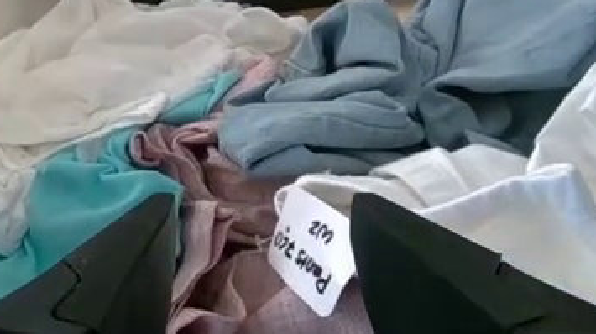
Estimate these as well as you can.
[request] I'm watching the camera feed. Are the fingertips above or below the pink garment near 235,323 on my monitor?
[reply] Above.
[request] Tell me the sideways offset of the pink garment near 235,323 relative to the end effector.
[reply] 0.2 inches to the left.
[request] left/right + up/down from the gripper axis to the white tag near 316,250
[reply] 0.9 inches to the right, 2.2 inches down.
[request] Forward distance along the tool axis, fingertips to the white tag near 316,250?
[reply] About 3.0 inches.
